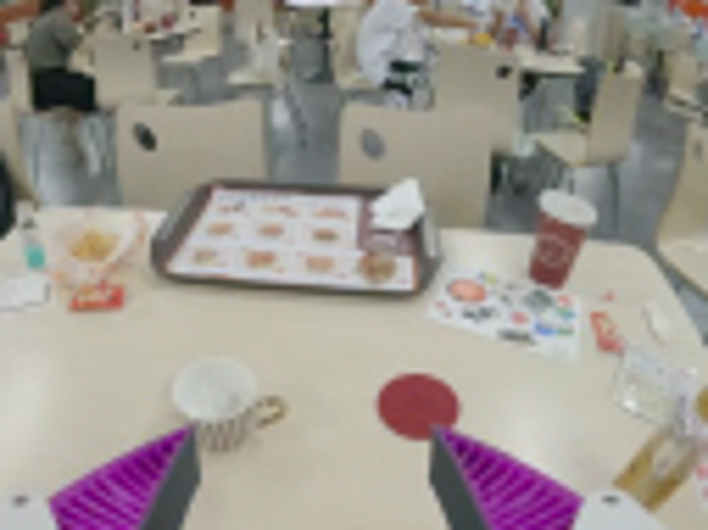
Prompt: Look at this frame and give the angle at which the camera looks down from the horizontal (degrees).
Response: 35

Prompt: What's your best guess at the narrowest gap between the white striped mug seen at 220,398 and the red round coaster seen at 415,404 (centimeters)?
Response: 9.8

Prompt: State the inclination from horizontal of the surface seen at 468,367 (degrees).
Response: 0

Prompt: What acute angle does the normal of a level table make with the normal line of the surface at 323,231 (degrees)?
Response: 2

